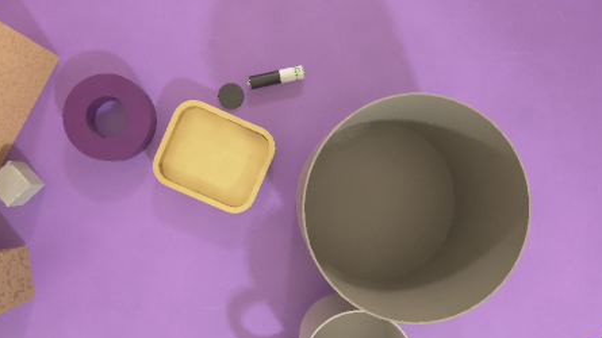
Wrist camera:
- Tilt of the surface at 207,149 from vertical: 90°
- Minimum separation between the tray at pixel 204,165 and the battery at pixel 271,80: 26 mm
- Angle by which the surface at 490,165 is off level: 89°
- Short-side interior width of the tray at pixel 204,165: 62 mm
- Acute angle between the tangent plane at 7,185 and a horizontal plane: 0°
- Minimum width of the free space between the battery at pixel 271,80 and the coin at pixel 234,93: 6 mm
